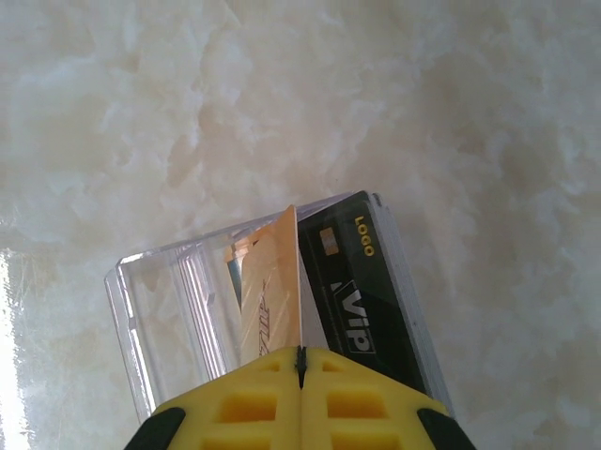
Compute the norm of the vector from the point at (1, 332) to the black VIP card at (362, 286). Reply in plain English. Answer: Taking depth into account, the point at (1, 332) and the black VIP card at (362, 286) are 0.170 m apart.
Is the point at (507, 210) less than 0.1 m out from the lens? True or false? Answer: false
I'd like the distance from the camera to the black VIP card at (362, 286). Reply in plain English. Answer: In camera coordinates, the black VIP card at (362, 286) has a depth of 0.143 m.
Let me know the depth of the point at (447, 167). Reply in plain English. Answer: The picture puts the point at (447, 167) at a depth of 0.234 m.
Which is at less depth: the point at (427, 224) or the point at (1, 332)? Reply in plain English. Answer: Of the point at (427, 224) and the point at (1, 332), the shallower in depth is the point at (1, 332).
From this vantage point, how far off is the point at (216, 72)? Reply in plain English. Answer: The z-distance from the camera to the point at (216, 72) is 0.214 m.
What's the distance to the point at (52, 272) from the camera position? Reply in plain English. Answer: The picture puts the point at (52, 272) at a depth of 0.181 m.
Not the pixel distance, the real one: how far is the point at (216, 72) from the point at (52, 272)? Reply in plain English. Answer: As the crow flies, the point at (216, 72) to the point at (52, 272) is 0.139 m.
